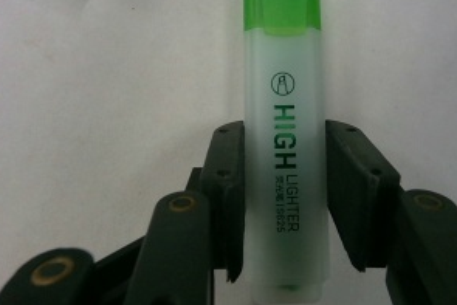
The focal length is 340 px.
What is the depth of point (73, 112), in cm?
11.3
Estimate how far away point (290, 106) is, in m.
0.09
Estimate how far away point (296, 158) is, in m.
0.09
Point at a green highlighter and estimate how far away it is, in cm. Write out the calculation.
Pixel: (285, 246)
Endpoints: (246, 122), (323, 121)
Size in the image = √((323 - 246)² + (122 - 121)²) = 77 px
Actual size ≈ 2.0 cm
Depth = focal length × actual size / size in the image = 340 × 2.0 / 77 = 8.8 cm
